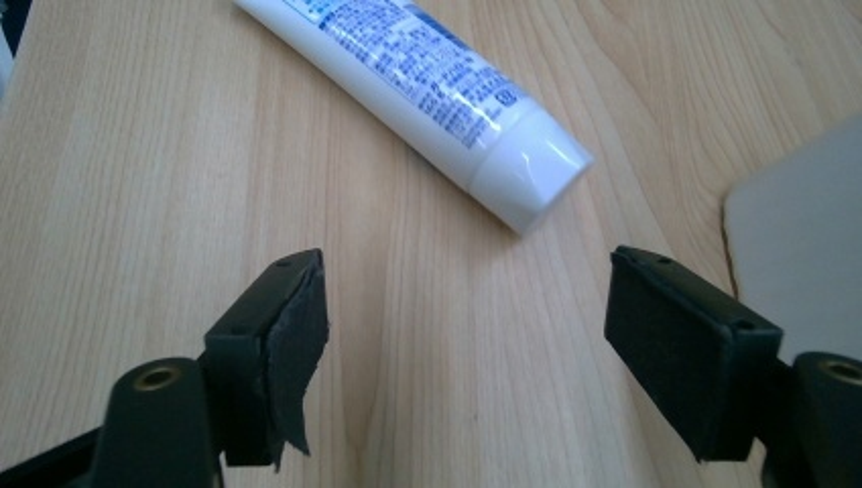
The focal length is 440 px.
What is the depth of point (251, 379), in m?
0.064
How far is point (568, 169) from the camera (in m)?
0.142
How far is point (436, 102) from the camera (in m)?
0.146
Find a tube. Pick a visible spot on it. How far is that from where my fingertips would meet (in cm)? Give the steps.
Where the fingertips would meet: pixel (465, 269), depth ≈ 11.2 cm
Tube: pixel (427, 92), depth ≈ 14.6 cm
Forward = object depth - fingertip depth = 14.6 - 11.2 = 3.4 cm
Right of the fingertips ≈ -1.0 cm
Down from the fingertips ≈ -5.7 cm
Distance = √(forward² + right² + down²) = √(3.4² + (-1.0)² + (-5.7)²) = 6.7 cm
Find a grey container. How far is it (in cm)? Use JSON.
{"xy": [804, 265], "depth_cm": 15.0}
